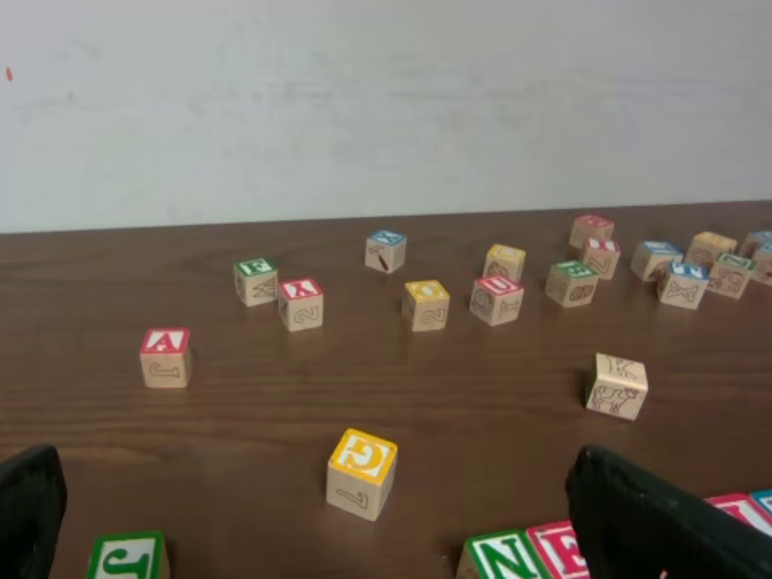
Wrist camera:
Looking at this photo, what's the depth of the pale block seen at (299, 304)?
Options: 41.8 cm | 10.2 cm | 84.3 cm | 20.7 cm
41.8 cm
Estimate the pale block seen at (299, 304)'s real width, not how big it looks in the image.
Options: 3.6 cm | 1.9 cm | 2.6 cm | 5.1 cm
3.6 cm
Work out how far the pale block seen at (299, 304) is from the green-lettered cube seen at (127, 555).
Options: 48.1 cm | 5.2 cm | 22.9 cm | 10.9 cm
22.9 cm
